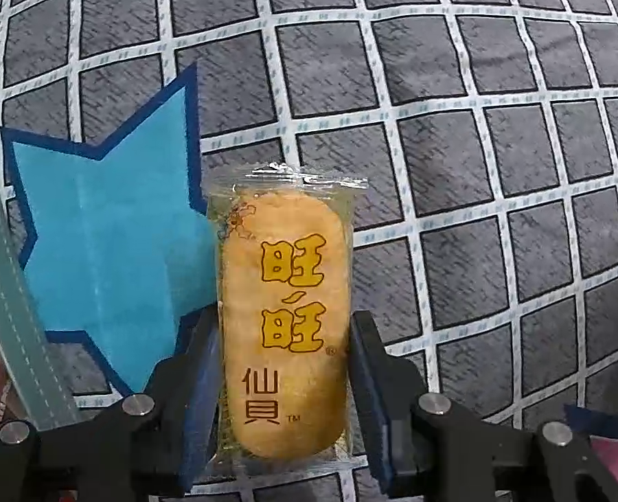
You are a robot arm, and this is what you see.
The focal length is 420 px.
Query: depth check: the spot at pixel (x=12, y=110) vs the spot at pixel (x=517, y=18), which is farther
Tell me briefly.
Result: The farther one is the spot at pixel (x=517, y=18).
Query: Between the spot at pixel (x=138, y=88) and the spot at pixel (x=580, y=293), which is further from where the shot was taken? Tell me briefly.
Result: The spot at pixel (x=580, y=293) is farther.
Query: Does the spot at pixel (x=327, y=466) appear closer to the camera than the spot at pixel (x=406, y=380) in this picture? Reply YES or NO.
Result: NO.
Query: how far is the spot at pixel (x=327, y=466) from the spot at pixel (x=406, y=380) in real life
Give it in cm. Tell me briefly.
Result: It's about 11.0 centimetres.
